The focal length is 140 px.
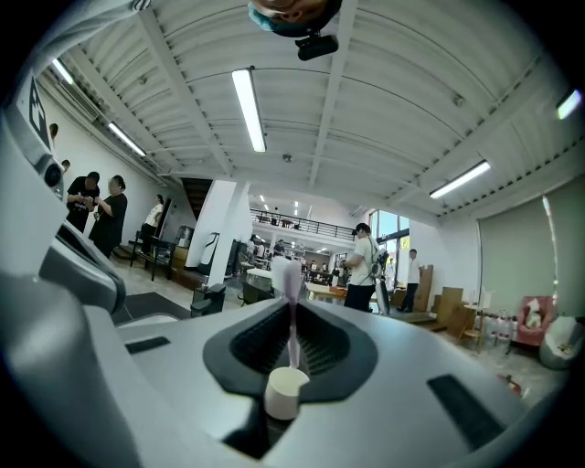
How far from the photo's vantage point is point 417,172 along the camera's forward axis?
1.489m
